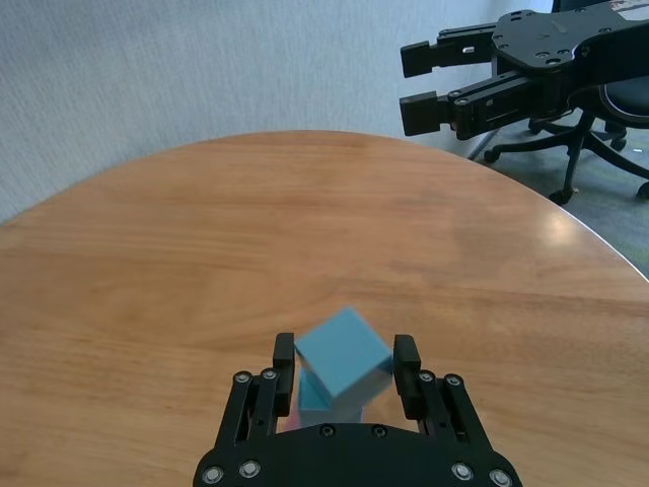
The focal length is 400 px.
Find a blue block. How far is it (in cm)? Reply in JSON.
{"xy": [348, 359], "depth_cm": 16.3}
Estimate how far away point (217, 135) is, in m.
0.561
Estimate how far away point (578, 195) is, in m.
1.548
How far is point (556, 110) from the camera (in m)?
0.184
